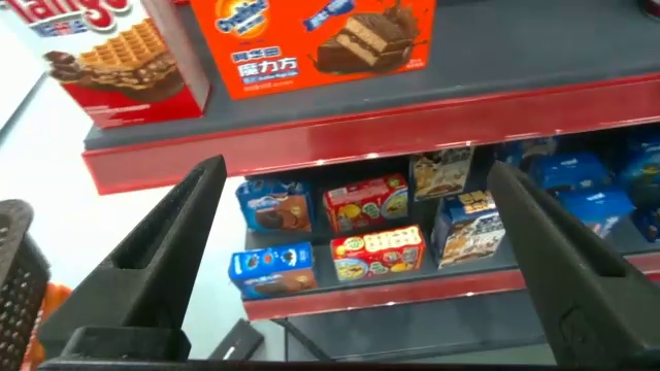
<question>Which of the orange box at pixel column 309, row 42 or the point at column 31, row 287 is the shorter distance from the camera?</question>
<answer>The orange box at pixel column 309, row 42.</answer>
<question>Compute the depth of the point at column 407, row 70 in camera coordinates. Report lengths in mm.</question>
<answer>242 millimeters.</answer>
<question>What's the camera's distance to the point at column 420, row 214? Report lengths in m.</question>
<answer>0.594 meters.</answer>
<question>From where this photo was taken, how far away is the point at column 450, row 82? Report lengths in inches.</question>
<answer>9.0 inches.</answer>
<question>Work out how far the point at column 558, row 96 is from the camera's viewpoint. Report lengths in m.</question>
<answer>0.223 meters.</answer>
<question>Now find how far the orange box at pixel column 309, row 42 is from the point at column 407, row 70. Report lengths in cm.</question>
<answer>7.4 centimeters.</answer>
